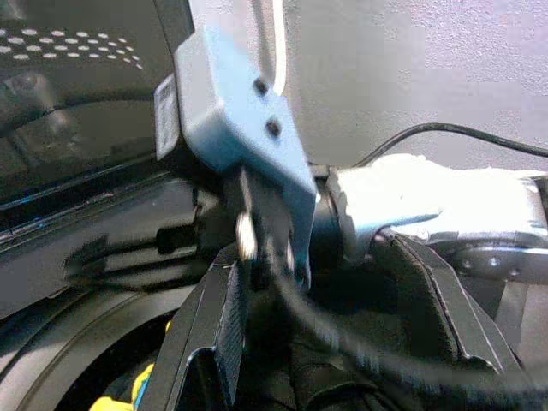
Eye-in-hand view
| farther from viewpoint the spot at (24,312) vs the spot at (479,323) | the spot at (24,312) |
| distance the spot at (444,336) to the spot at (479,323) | 0.008m |
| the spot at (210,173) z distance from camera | 0.099m |
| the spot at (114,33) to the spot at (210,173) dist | 0.358m |
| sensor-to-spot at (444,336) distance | 0.070m |
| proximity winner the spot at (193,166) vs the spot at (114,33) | the spot at (193,166) |
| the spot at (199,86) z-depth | 0.095m |
